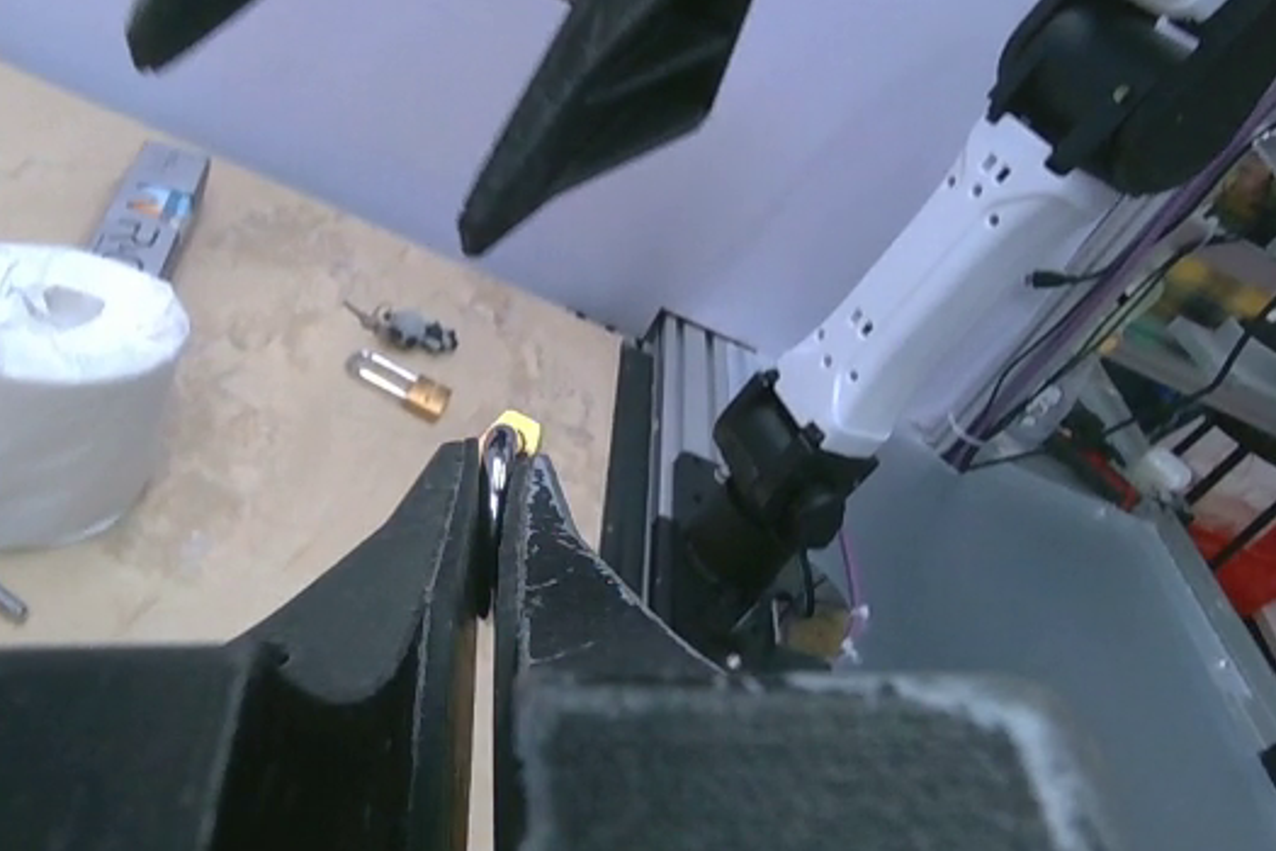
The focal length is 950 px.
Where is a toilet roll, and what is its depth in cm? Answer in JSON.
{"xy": [54, 344], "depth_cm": 41.3}
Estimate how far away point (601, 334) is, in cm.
82.1
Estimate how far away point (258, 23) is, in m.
0.782
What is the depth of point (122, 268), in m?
0.472
